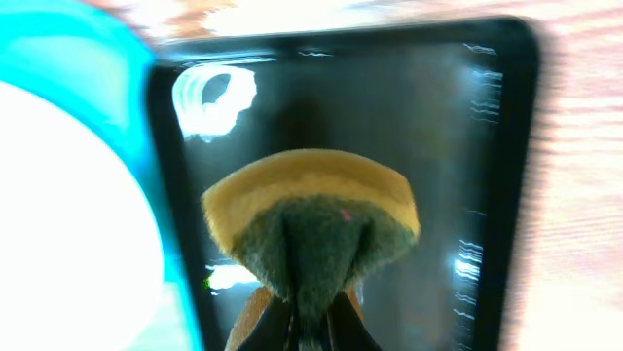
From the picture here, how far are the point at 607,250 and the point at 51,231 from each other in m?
0.370

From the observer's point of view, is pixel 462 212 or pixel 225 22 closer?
pixel 225 22

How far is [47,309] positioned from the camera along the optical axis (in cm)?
20.5

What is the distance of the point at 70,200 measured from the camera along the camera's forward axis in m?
0.183

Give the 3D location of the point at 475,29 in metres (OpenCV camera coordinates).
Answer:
(0.091, -0.078, 0.170)

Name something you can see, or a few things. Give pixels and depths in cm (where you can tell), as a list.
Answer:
- narrow black tray (467, 146): 18.8 cm
- yellow-green sponge (311, 211)

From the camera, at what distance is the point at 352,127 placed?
0.181 meters

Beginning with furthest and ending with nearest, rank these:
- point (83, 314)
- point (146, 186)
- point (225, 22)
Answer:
point (83, 314) → point (146, 186) → point (225, 22)

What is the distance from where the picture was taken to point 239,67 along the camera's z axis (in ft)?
0.551

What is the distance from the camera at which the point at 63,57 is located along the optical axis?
16.1cm

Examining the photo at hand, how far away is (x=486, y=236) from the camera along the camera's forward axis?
0.208m

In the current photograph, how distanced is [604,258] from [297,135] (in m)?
0.239

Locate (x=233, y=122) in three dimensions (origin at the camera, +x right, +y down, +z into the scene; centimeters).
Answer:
(-4.2, -2.9, 17.6)

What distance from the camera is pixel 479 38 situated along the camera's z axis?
17.1 cm

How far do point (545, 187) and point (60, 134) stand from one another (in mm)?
296

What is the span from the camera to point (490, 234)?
207 millimetres

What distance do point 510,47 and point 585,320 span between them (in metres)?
0.222

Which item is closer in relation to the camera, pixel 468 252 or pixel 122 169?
pixel 122 169
